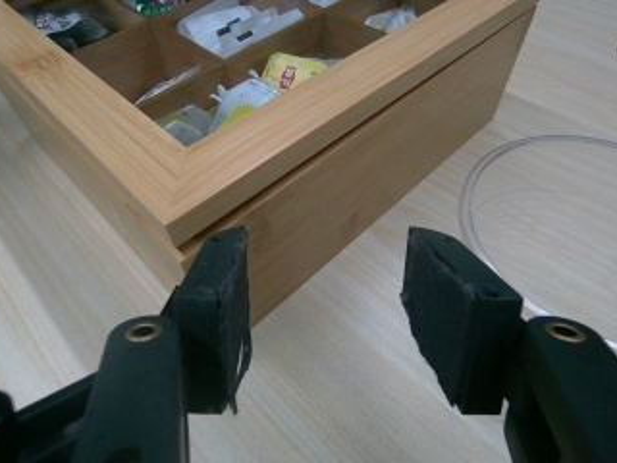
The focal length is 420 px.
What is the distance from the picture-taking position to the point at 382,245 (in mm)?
223

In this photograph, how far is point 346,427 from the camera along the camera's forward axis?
0.554 feet

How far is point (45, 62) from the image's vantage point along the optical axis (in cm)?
17.2

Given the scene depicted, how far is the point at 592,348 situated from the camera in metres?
0.065

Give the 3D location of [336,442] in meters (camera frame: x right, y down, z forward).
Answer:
(0.011, 0.083, 0.165)

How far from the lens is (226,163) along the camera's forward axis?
5.18 inches

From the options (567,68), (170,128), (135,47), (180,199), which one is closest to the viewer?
(180,199)

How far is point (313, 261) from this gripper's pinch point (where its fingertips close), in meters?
0.090

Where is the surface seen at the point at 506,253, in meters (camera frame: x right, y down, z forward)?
(0.101, 0.011, 0.219)

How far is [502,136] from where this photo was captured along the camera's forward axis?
0.275 meters

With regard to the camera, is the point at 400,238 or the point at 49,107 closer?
the point at 49,107

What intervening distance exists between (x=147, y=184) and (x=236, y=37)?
0.454ft

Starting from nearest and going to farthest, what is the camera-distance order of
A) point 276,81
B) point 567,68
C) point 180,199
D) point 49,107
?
point 180,199 < point 49,107 < point 276,81 < point 567,68

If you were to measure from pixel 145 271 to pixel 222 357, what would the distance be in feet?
0.526

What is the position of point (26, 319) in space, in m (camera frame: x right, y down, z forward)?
(-0.140, 0.044, 0.201)

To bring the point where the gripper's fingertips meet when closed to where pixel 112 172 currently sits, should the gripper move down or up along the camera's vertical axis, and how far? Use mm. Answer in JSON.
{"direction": "up", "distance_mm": 25}

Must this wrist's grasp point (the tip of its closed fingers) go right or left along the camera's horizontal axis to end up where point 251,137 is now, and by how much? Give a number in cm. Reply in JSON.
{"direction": "left", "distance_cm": 2.3}

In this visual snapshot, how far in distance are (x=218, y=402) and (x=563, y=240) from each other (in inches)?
8.33

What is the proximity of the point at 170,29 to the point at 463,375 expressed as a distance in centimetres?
22.1

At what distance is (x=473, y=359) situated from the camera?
0.075 metres

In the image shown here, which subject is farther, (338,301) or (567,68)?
(567,68)

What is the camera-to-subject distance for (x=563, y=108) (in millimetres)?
291

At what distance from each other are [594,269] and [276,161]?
17.4cm

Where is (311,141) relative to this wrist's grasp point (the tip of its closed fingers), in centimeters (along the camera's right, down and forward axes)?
(-0.3, -3.7, 3.2)

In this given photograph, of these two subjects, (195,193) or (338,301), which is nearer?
(195,193)

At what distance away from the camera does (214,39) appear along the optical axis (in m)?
0.232

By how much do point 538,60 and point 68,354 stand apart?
37.2 cm
